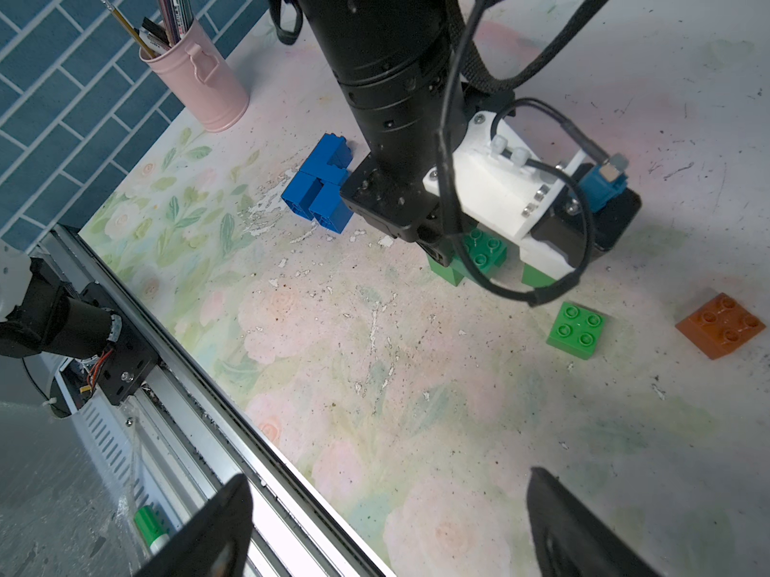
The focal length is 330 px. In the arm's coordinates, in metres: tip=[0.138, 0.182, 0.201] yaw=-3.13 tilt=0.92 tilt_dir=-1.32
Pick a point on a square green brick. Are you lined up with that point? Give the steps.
Square green brick: pixel (573, 335)
Going straight down, the gripper lands at: (454, 464)
Gap right in the picture ≈ 0.101 m
Gap up in the picture ≈ 0.087 m
Picture right, in the arm's axes = (cos(yaw), sin(yaw)) = (cos(-3.13), sin(-3.13)) = (-1.000, -0.012)
Picture up, in the arm's axes = (-sin(yaw), cos(yaw)) = (0.012, -1.000)
Move = gap right × picture right + gap up × picture up = 0.101 × (-1.000, -0.012) + 0.087 × (0.012, -1.000) = (-0.100, -0.088) m
New position = tip + move = (0.138, 0.182) + (-0.100, -0.088) = (0.038, 0.094) m
Distance to move = √((-0.100)² + (-0.088)²) = 0.133 m
Lined up (within 0.02 m)? 0.133 ≥ 0.02, so no
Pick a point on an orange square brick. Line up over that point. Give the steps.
Orange square brick: pixel (721, 325)
Going straight down, the gripper lands at: (454, 464)
Gap right in the picture ≈ 0.193 m
Gap up in the picture ≈ 0.085 m
Picture right, in the arm's axes = (cos(yaw), sin(yaw)) = (cos(-3.13), sin(-3.13)) = (-1.000, -0.012)
Picture up, in the arm's axes = (-sin(yaw), cos(yaw)) = (0.012, -1.000)
Move = gap right × picture right + gap up × picture up = 0.193 × (-1.000, -0.012) + 0.085 × (0.012, -1.000) = (-0.192, -0.087) m
New position = tip + move = (0.138, 0.182) + (-0.192, -0.087) = (-0.054, 0.095) m
Distance to move = √((-0.192)² + (-0.087)²) = 0.211 m
Lined up already (within 0.02 m)? 0.211 ≥ 0.02, so no
